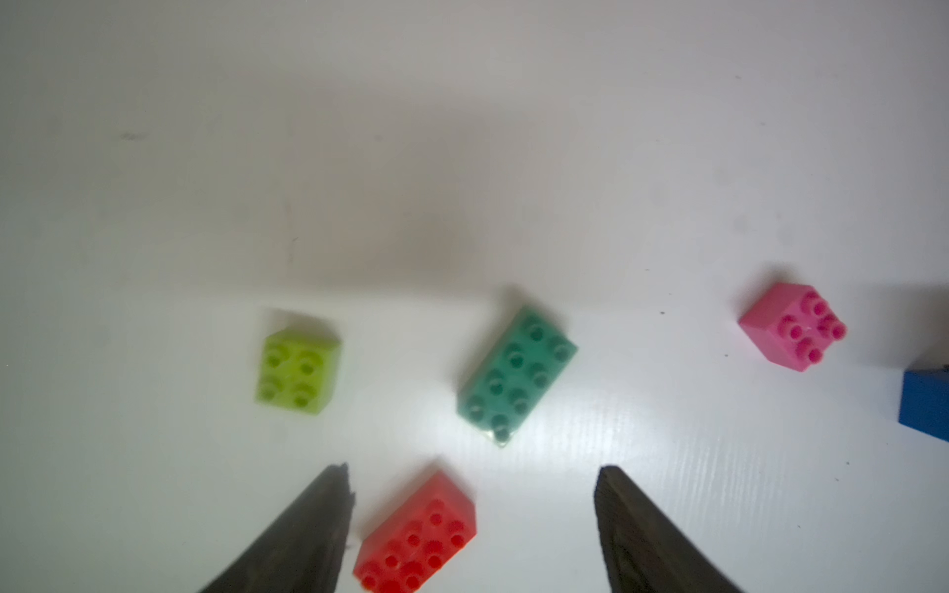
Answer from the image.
Assuming the lens faces south, is the pink block @ 792,326 east or west of the green brick @ 522,367?
west
Scanning the photo from its right edge to its left, does the centre come before or after the pink block @ 792,326?
after
